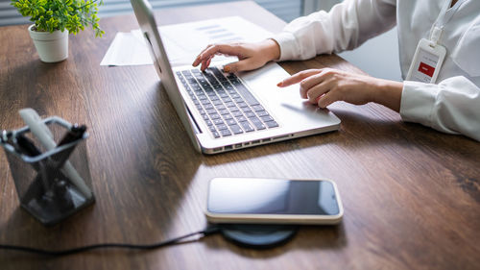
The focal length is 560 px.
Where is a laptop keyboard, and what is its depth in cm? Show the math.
Pixel: (225, 103)
Edges: (177, 71), (272, 128)
Size in the image = √((272 - 177)² + (128 - 71)²) = 111 px
Physical size ≈ 18.3 cm
Depth = focal length × physical size / size in the image = 560 × 18.3 / 111 = 92.3 cm
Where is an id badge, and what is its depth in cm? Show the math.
Pixel: (426, 61)
Edges: (418, 81), (434, 44)
Size in the image = √((434 - 418)² + (81 - 44)²) = 40 px
Physical size ≈ 7.5 cm
Depth = focal length × physical size / size in the image = 560 × 7.5 / 40 = 105.0 cm
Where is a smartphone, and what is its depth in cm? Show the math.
Pixel: (273, 201)
Edges: (206, 200), (341, 203)
Size in the image = √((341 - 206)² + (203 - 200)²) = 135 px
Physical size ≈ 17.6 cm
Depth = focal length × physical size / size in the image = 560 × 17.6 / 135 = 73.0 cm
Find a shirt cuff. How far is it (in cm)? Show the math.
Pixel: (418, 102)
Edges: (417, 122), (419, 83)
Size in the image = √((419 - 417)² + (122 - 83)²) = 39 px
Physical size ≈ 6.3 cm
Depth = focal length × physical size / size in the image = 560 × 6.3 / 39 = 90.5 cm
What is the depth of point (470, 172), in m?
0.807
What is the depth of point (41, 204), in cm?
73.7
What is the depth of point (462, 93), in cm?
87.9
